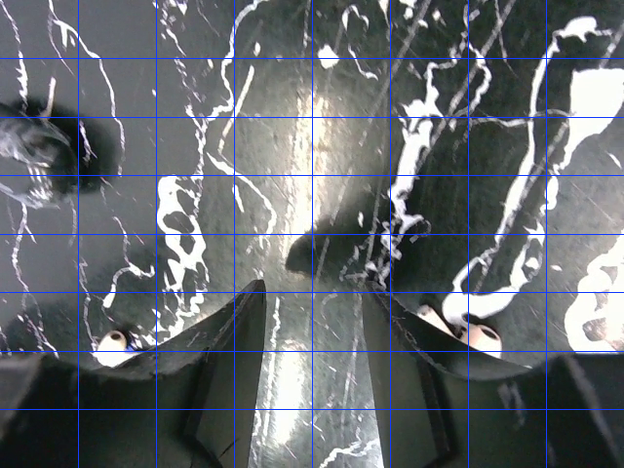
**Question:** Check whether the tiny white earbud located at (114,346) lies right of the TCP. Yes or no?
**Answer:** No

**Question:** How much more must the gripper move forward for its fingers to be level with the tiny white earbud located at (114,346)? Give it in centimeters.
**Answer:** Approx. 0.8 centimeters.

